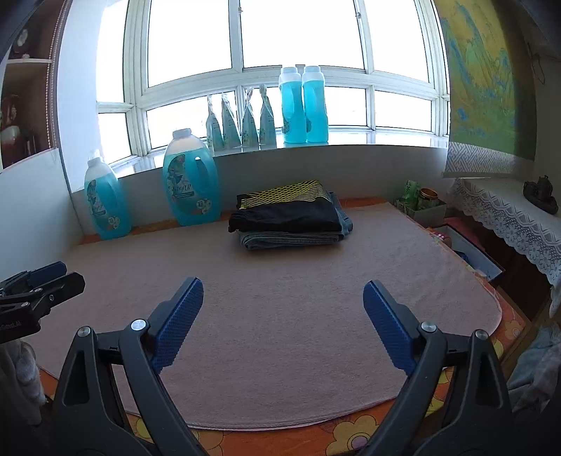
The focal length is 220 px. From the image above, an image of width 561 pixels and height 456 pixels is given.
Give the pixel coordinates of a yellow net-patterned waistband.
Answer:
[286, 194]

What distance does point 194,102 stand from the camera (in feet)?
3.87

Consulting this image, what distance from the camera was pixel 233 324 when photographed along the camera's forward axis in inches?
11.45

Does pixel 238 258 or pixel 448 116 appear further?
pixel 448 116

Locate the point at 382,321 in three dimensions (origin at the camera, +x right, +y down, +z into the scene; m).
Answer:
(0.048, 0.046, 0.086)

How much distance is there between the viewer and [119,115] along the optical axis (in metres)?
0.97

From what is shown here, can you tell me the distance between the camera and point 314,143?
0.69 m

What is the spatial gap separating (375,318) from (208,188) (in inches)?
22.70

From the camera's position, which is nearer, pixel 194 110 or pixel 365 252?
pixel 365 252

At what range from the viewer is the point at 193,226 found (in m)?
0.60

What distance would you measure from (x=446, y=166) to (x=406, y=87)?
1.03 meters

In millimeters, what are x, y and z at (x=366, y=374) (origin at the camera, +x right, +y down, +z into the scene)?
(104, 185, 199)

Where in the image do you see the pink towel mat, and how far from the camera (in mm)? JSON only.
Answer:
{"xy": [281, 298], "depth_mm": 336}

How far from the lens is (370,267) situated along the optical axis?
386mm

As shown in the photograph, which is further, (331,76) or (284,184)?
(331,76)

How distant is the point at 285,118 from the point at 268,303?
0.62m

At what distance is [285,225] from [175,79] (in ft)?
4.31

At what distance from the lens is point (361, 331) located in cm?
26.1

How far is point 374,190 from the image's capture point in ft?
2.34
